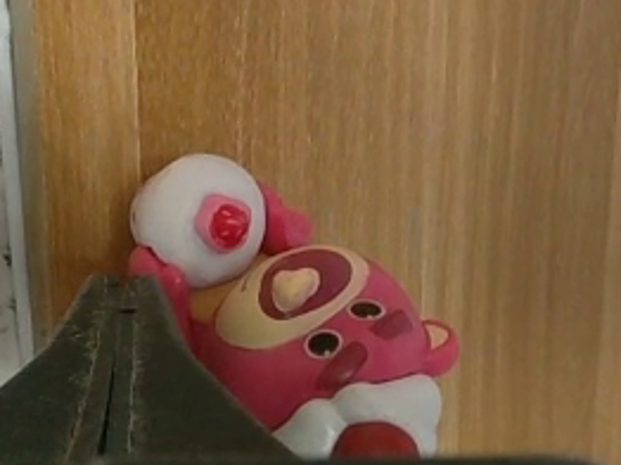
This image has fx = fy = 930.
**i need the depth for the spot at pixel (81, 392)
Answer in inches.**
3.7 in

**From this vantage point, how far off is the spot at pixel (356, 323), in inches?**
5.7 in

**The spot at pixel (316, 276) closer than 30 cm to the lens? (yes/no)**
yes

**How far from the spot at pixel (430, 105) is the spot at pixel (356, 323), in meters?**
0.087 m

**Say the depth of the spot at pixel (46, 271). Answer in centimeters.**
16.3 cm

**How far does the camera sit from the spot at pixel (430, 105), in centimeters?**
21.7 cm

